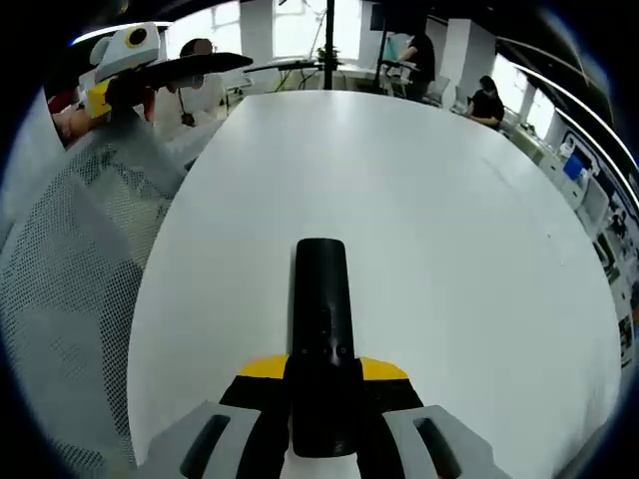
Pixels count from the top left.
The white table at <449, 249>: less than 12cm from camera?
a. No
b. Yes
a.
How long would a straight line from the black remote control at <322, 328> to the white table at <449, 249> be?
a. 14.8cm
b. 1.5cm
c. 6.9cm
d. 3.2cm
a.
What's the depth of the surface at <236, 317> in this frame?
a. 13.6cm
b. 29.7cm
a.
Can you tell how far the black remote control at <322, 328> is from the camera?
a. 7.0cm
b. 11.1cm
b.
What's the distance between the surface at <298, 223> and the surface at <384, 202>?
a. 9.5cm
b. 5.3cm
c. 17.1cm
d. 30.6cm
a.
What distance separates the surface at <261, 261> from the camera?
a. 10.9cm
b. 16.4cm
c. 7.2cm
b.
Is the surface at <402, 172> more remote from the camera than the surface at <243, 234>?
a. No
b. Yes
b.
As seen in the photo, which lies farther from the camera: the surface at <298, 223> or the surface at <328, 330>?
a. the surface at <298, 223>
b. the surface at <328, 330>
a.
